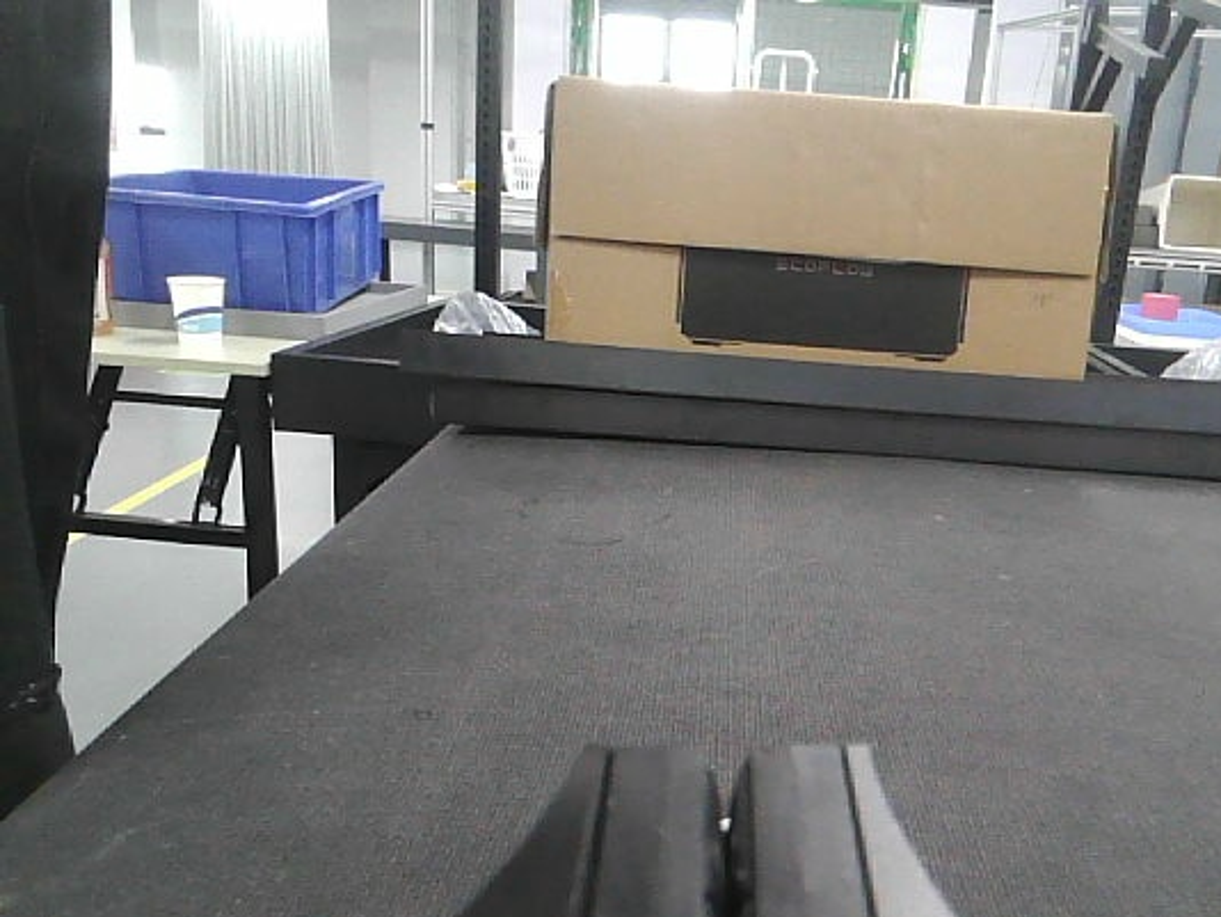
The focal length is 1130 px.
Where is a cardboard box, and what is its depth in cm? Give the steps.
Position in the image: (824, 216)
Edge pixels: (812, 358), (831, 98)
Apparent span = sqrt((831 - 812)**2 + (358 - 98)**2) = 261 px
Physical span ~ 21.1 cm
Distance = focal length * physical span / apparent span = 1130 * 21.1 / 261 = 91.4 cm
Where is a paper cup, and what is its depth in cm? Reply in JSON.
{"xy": [197, 300], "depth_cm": 136.1}
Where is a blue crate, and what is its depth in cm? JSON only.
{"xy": [241, 232], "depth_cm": 143.0}
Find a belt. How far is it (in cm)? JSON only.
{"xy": [913, 618], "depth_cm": 61.3}
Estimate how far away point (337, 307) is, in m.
1.539
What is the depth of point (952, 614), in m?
0.620
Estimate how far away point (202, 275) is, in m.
1.436
